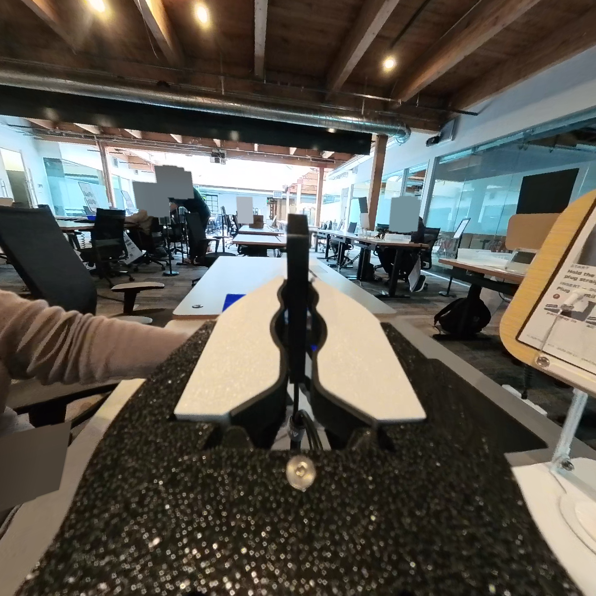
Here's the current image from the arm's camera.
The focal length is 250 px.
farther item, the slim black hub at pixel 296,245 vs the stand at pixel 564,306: the stand
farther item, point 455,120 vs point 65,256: point 455,120
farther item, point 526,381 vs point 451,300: point 451,300
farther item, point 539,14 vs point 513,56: point 513,56
